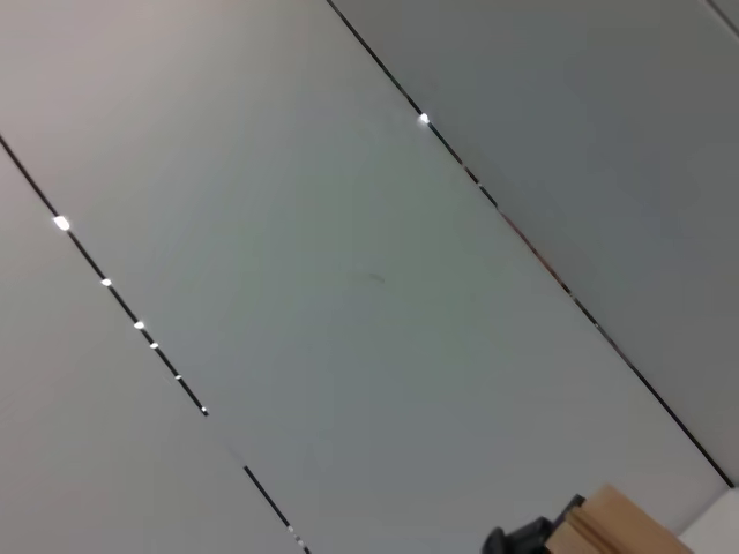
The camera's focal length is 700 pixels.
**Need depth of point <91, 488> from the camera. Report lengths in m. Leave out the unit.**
0.713

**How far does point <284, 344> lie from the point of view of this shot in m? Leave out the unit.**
0.756

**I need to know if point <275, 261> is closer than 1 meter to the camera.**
yes

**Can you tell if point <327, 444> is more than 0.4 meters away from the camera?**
yes

